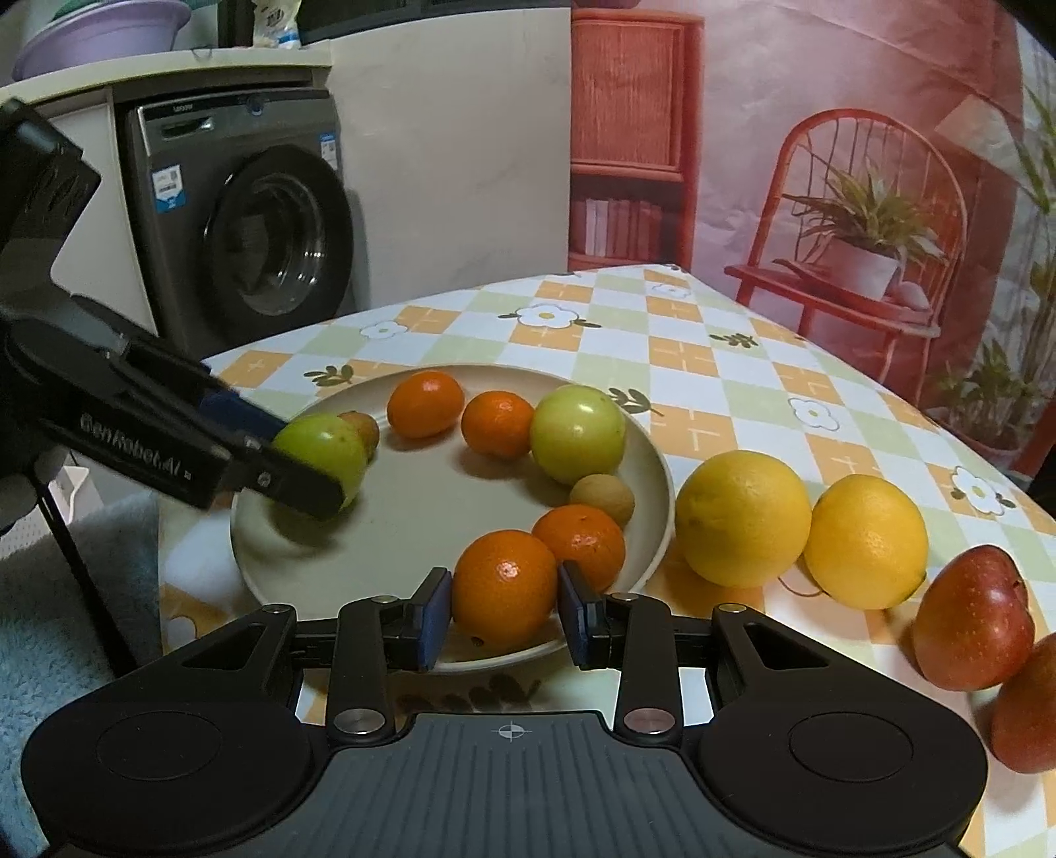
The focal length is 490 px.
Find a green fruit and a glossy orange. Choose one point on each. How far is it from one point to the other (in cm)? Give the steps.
Green fruit: pixel (577, 427), depth ≈ 21.0 cm
Glossy orange: pixel (427, 403), depth ≈ 25.1 cm
Gap in the image plane ≈ 7.3 cm
Depth gap = 25.1 − 21.0 = 4.1 cm
Straight-line distance = √(gap in the image plane² + depth gap²) = √(7.3² + 4.1²) = 8.4 cm
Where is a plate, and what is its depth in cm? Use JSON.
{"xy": [427, 499], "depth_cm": 23.1}
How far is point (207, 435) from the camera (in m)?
0.135
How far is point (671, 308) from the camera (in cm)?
44.6
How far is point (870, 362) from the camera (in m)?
0.709
